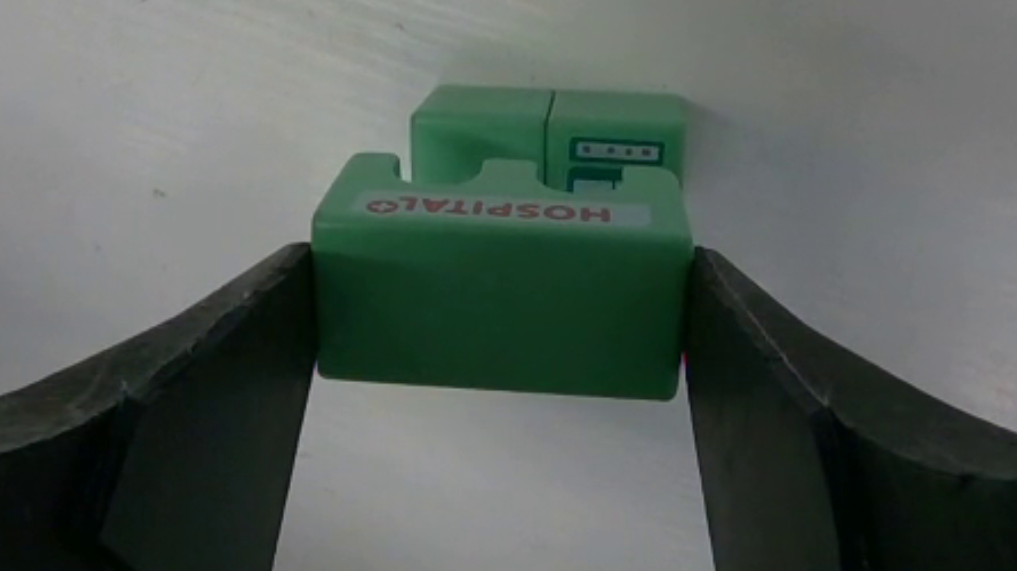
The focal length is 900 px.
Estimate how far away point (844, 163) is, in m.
0.22
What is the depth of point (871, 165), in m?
0.22
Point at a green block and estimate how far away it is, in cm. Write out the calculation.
Position in the image: (497, 282)
Edge pixels: (316, 267), (684, 284)
Apparent span = √((684 − 316)² + (284 − 267)²) = 368 px
True span ≈ 5.8 cm
Depth = focal length × true span ÷ apparent span = 900 × 5.8 ÷ 368 = 14.2 cm
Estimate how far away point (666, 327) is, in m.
0.14
